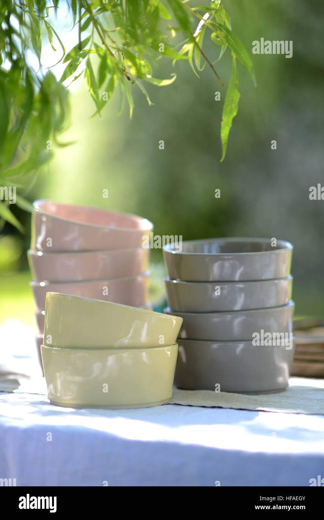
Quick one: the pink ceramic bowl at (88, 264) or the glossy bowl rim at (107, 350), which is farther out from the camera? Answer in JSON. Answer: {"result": "pink ceramic bowl"}
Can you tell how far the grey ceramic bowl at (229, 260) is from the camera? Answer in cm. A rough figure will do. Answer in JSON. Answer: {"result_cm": 87}
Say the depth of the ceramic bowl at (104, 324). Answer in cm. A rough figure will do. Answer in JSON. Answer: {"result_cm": 78}
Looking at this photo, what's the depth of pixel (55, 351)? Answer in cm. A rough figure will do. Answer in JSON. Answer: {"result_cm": 79}
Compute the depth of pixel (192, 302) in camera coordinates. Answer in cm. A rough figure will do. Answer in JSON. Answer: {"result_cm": 88}
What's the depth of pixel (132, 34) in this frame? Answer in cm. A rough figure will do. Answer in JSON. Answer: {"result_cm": 77}
